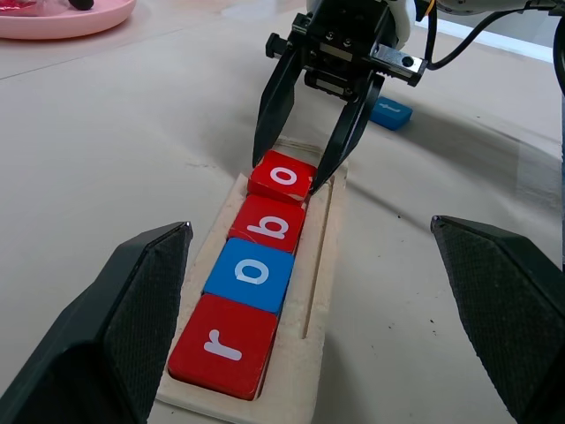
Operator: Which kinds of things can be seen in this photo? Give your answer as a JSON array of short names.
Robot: ["letter blocks", "wooden tray", "robot gripper", "pink dish", "black cable", "white table"]
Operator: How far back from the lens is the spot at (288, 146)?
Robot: Approximately 23.2 centimetres.
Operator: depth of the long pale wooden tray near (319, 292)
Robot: The depth is 15.5 centimetres.
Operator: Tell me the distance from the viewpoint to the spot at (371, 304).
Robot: Close to 15.5 centimetres.
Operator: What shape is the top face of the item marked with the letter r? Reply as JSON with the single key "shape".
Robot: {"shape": "rectangle"}
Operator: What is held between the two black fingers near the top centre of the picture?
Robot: It is a red block with a white letter o on it.
